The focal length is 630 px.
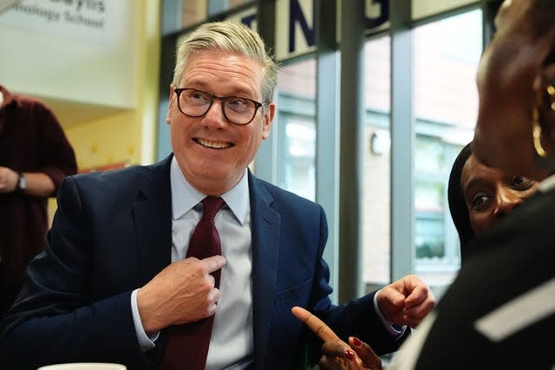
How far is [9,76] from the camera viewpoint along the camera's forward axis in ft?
18.0

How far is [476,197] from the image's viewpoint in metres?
1.19

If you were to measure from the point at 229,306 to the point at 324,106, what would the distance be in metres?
3.28

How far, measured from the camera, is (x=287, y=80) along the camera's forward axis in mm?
5824

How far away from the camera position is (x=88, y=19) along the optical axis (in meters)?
5.88

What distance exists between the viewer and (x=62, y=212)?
152 cm

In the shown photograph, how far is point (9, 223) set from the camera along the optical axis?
239 cm

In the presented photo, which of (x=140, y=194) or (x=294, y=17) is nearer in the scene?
(x=140, y=194)

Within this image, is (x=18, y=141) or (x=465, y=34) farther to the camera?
(x=465, y=34)

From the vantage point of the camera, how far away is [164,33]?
20.7ft

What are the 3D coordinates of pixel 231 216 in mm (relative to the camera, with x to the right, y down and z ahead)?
(-123, 83, 1664)

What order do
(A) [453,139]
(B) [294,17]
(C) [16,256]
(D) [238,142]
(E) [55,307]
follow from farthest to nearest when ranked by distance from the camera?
1. (A) [453,139]
2. (B) [294,17]
3. (C) [16,256]
4. (D) [238,142]
5. (E) [55,307]

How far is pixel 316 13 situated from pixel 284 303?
3.45 metres

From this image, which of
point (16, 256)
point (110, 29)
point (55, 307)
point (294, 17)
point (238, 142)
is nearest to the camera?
point (55, 307)

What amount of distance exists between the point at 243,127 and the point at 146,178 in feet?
0.94

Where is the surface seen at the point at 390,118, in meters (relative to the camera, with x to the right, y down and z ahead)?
(0.74, -0.44, 4.11)

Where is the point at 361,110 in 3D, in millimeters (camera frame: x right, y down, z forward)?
(562, -500, 4215)

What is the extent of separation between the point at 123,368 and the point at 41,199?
1828 mm

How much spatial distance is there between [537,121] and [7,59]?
561 centimetres

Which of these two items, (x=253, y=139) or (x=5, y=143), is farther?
(x=5, y=143)

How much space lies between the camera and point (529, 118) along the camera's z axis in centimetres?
56

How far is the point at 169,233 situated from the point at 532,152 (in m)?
1.09

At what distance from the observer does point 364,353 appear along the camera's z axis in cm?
125
